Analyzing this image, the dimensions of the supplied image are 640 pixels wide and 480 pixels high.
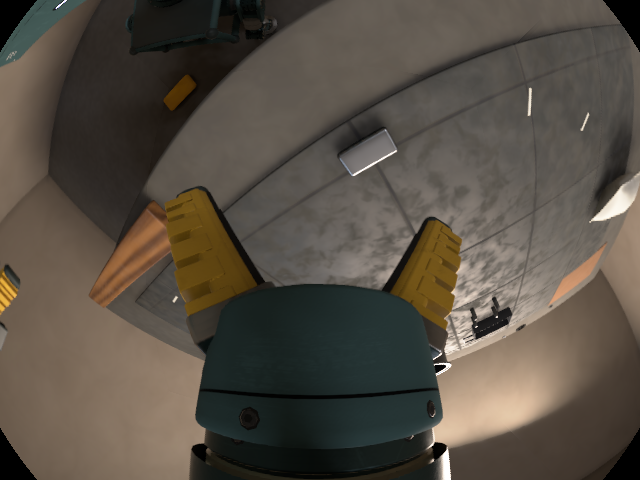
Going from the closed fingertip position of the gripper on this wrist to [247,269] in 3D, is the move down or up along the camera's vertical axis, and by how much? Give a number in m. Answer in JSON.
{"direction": "down", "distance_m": 0.019}

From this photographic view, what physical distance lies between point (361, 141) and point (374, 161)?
34 mm

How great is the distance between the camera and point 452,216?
362 millimetres

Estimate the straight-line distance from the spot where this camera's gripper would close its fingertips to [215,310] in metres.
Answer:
0.08

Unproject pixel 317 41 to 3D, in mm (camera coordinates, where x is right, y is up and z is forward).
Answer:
(-3, 233, 190)

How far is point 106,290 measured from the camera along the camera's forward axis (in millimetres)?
528

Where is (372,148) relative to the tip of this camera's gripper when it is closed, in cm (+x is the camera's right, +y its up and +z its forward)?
(6.9, 11.0, 15.2)

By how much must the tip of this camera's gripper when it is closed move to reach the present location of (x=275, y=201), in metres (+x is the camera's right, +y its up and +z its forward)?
(-0.069, 0.051, 0.225)

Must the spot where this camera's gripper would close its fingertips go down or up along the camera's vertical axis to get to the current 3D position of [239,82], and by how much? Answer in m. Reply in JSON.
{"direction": "up", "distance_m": 0.190}

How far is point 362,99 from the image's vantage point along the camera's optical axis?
0.794ft

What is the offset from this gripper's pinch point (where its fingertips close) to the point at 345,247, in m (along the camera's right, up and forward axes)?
(0.048, -0.023, 0.296)

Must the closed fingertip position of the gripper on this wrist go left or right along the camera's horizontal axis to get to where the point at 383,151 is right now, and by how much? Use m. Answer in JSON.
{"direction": "right", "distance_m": 0.085}

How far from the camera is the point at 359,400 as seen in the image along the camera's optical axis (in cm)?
3.0

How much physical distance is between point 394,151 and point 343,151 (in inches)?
2.71

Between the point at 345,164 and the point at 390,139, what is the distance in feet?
0.23

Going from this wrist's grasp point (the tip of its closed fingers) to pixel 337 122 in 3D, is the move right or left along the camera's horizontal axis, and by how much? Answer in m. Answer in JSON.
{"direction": "right", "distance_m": 0.024}

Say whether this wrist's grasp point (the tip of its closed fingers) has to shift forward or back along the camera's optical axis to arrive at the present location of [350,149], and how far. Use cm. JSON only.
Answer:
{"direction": "forward", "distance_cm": 15.5}

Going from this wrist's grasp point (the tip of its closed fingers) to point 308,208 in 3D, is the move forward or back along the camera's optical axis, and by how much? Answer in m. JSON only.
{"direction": "forward", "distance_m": 0.235}

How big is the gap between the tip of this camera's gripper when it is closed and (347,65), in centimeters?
22.5

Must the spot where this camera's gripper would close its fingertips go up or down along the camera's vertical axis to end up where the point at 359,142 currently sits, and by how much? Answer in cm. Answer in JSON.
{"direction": "up", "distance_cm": 11.6}
